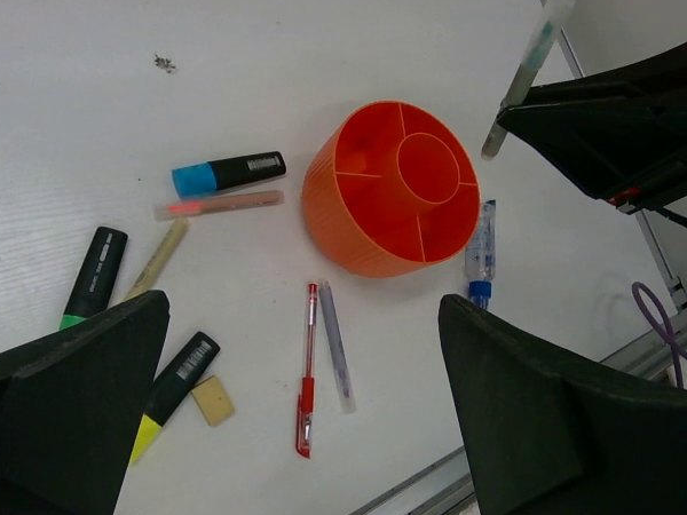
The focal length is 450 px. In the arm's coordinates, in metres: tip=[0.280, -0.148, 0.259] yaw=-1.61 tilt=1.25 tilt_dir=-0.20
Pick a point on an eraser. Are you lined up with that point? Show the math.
Eraser: at (213, 401)
Where the gripper would land if lowered straight down: (186, 357)
Gap right in the picture ≈ 0.023 m
Gap up in the picture ≈ -0.032 m
Picture right, in the arm's axes = (cos(yaw), sin(yaw)) = (cos(-1.61), sin(-1.61)) = (-0.039, -0.999)
Picture up, in the arm's axes = (-sin(yaw), cos(yaw)) = (0.999, -0.039)
Move = gap right × picture right + gap up × picture up = 0.023 × (-0.039, -0.999) + (-0.032) × (0.999, -0.039) = (-0.033, -0.022) m
New position = tip + move = (0.280, -0.148) + (-0.033, -0.022) = (0.247, -0.170) m
Length of the move = √((-0.033)² + (-0.022)²) = 0.040 m
Lined up (within 0.02 m)? 0.040 ≥ 0.02, so no
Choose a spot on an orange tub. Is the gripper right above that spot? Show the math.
Orange tub: at (333, 226)
Where the gripper would land if lowered straight down: (186, 357)
Gap right in the picture ≈ 0.098 m
Gap up in the picture ≈ 0.104 m
Picture right, in the arm's axes = (cos(yaw), sin(yaw)) = (cos(-1.61), sin(-1.61)) = (-0.039, -0.999)
Picture up, in the arm's axes = (-sin(yaw), cos(yaw)) = (0.999, -0.039)
Move = gap right × picture right + gap up × picture up = 0.098 × (-0.039, -0.999) + 0.104 × (0.999, -0.039) = (0.100, -0.102) m
New position = tip + move = (0.280, -0.148) + (0.100, -0.102) = (0.380, -0.250) m
Length of the move = √(0.100² + (-0.102)²) = 0.143 m
Lined up (within 0.02 m)? 0.143 ≥ 0.02, so no
